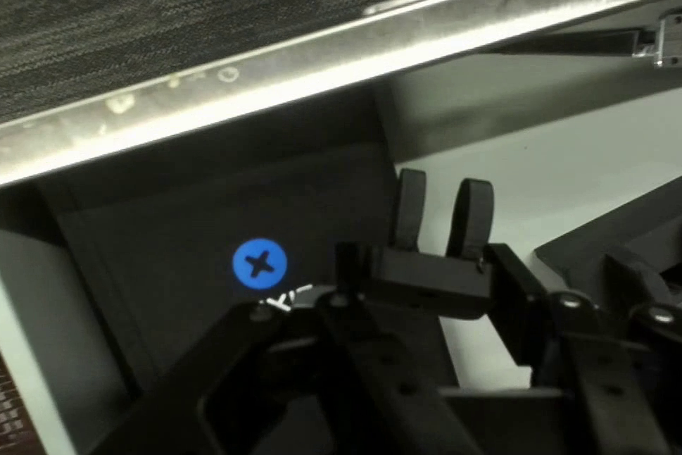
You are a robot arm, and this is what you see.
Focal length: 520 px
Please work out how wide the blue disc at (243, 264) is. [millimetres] Approx. 21mm.
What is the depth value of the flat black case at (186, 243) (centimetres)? Approx. 19.5cm.
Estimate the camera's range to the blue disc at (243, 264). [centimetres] Approx. 19.8cm.
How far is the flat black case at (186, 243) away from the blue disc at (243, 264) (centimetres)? Approx. 2.3cm.
